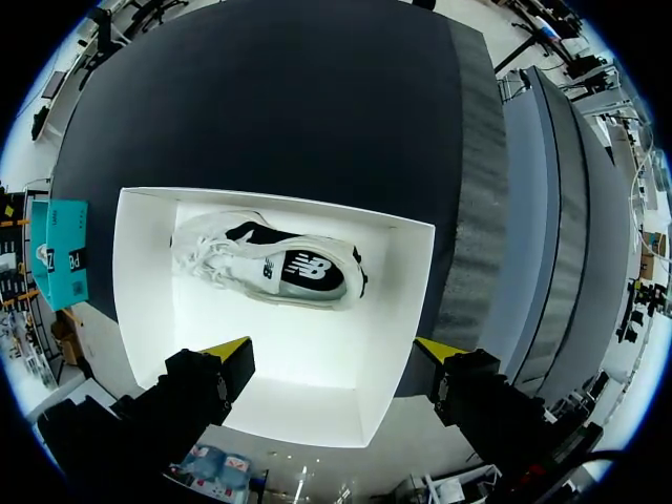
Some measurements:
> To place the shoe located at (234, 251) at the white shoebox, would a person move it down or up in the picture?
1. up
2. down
2.
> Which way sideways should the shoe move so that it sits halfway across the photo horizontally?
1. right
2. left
1.
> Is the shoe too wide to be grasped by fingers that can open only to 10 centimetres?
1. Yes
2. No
2.
